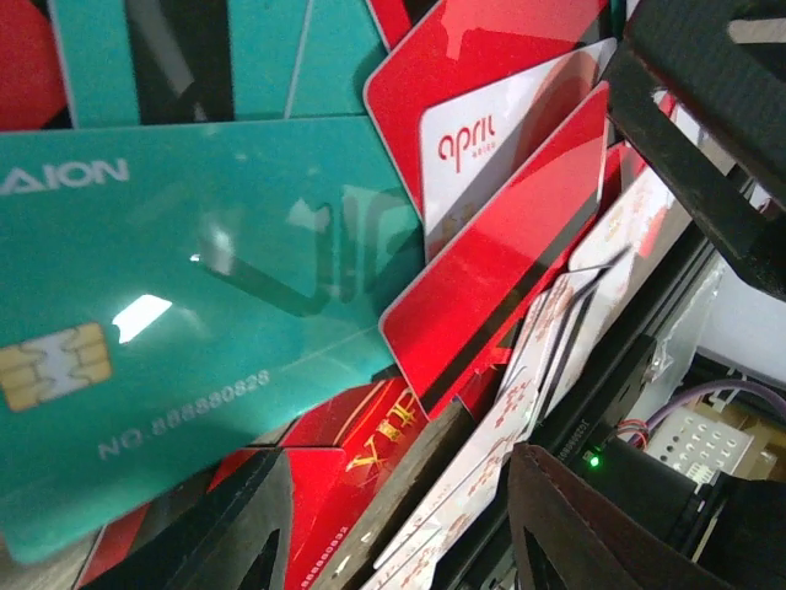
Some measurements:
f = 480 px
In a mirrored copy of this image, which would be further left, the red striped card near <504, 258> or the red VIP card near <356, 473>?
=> The red striped card.
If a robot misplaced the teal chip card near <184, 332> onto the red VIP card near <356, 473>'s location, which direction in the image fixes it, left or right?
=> Left.
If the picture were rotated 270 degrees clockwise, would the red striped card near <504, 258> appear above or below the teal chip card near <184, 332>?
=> Above.
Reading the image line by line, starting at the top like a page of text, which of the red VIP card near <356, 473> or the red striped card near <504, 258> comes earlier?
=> The red striped card.
